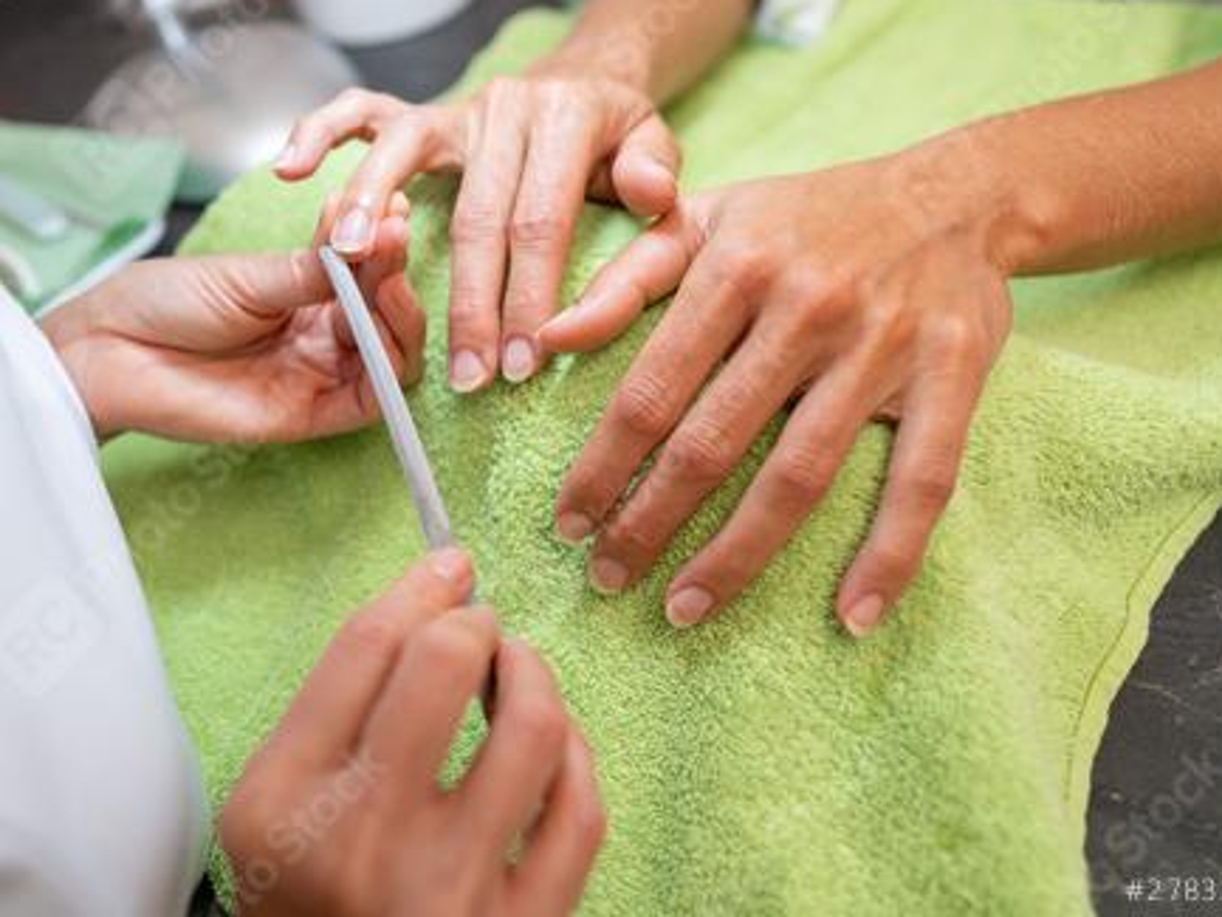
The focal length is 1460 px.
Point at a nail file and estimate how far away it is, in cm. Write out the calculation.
Location: (390, 404)
Opposite edges: (328, 246), (475, 599)
Apparent span = sqrt((475 - 328)^2 + (599 - 246)^2) = 382 px
Real span ≈ 13.0 cm
Depth = focal length * real span / apparent span = 1460 * 13.0 / 382 = 49.7 cm
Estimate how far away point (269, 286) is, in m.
0.58
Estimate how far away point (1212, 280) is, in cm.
59.4
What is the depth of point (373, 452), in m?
0.60
